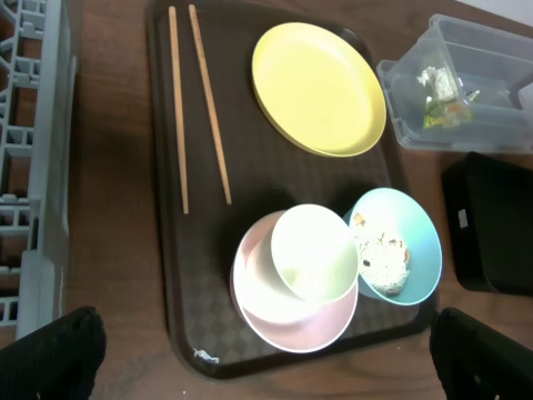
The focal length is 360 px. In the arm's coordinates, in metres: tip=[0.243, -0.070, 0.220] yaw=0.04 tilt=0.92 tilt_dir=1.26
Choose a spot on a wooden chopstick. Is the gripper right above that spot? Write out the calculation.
Wooden chopstick: at (225, 187)
Spot straight below the gripper: (147, 340)
Gap right in the picture ≈ 0.056 m
Gap up in the picture ≈ 0.143 m
Picture right, in the arm's axes = (cos(yaw), sin(yaw)) = (cos(0.04), sin(0.04)) = (0.999, 0.040)
Picture up, in the arm's axes = (-sin(yaw), cos(yaw)) = (-0.040, 0.999)
Move = gap right × picture right + gap up × picture up = 0.056 × (0.999, 0.040) + 0.143 × (-0.040, 0.999) = (0.050, 0.145) m
New position = tip + move = (0.243, -0.070) + (0.050, 0.145) = (0.293, 0.075) m
Distance to move = √(0.050² + 0.145²) = 0.153 m
Lined up (within 0.02 m)? 0.153 ≥ 0.02, so no
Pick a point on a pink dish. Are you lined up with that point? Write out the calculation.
Pink dish: at (304, 335)
Spot straight below the gripper: (147, 340)
Gap right in the picture ≈ 0.124 m
Gap up in the picture ≈ 0.006 m
Picture right, in the arm's axes = (cos(yaw), sin(yaw)) = (cos(0.04), sin(0.04)) = (0.999, 0.040)
Picture up, in the arm's axes = (-sin(yaw), cos(yaw)) = (-0.040, 0.999)
Move = gap right × picture right + gap up × picture up = 0.124 × (0.999, 0.040) + 0.006 × (-0.040, 0.999) = (0.124, 0.011) m
New position = tip + move = (0.243, -0.070) + (0.124, 0.011) = (0.367, -0.059) m
Distance to move = √(0.124² + 0.011²) = 0.124 m
Lined up (within 0.02 m)? 0.124 ≥ 0.02, so no
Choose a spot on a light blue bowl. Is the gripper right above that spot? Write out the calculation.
Light blue bowl: at (389, 209)
Spot straight below the gripper: (147, 340)
Gap right in the picture ≈ 0.244 m
Gap up in the picture ≈ 0.142 m
Picture right, in the arm's axes = (cos(yaw), sin(yaw)) = (cos(0.04), sin(0.04)) = (0.999, 0.040)
Picture up, in the arm's axes = (-sin(yaw), cos(yaw)) = (-0.040, 0.999)
Move = gap right × picture right + gap up × picture up = 0.244 × (0.999, 0.040) + 0.142 × (-0.040, 0.999) = (0.238, 0.152) m
New position = tip + move = (0.243, -0.070) + (0.238, 0.152) = (0.481, 0.082) m
Distance to move = √(0.238² + 0.152²) = 0.282 m
Lined up (within 0.02 m)? 0.282 ≥ 0.02, so no
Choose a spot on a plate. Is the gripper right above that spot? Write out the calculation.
Plate: at (318, 87)
Spot straight below the gripper: (147, 340)
Gap right in the picture ≈ 0.167 m
Gap up in the picture ≈ 0.298 m
Picture right, in the arm's axes = (cos(yaw), sin(yaw)) = (cos(0.04), sin(0.04)) = (0.999, 0.040)
Picture up, in the arm's axes = (-sin(yaw), cos(yaw)) = (-0.040, 0.999)
Move = gap right × picture right + gap up × picture up = 0.167 × (0.999, 0.040) + 0.298 × (-0.040, 0.999) = (0.155, 0.304) m
New position = tip + move = (0.243, -0.070) + (0.155, 0.304) = (0.398, 0.234) m
Distance to move = √(0.155² + 0.304²) = 0.341 m
Lined up (within 0.02 m)? 0.341 ≥ 0.02, so no
